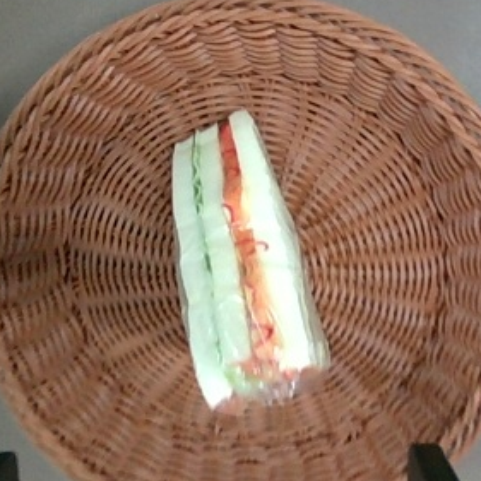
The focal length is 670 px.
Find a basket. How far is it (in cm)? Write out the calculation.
Location: (396, 173)
Opposite edges: (33, 440), (463, 93)
Span in pixels = √((463 - 33)² + (440 - 93)²) = 553 px
Real span ≈ 29.1 cm
Distance = focal length · real span / span in pixels = 670 · 29.1 / 553 = 35.3 cm
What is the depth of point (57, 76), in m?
0.32
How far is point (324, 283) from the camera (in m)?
0.38
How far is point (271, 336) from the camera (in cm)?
27.3
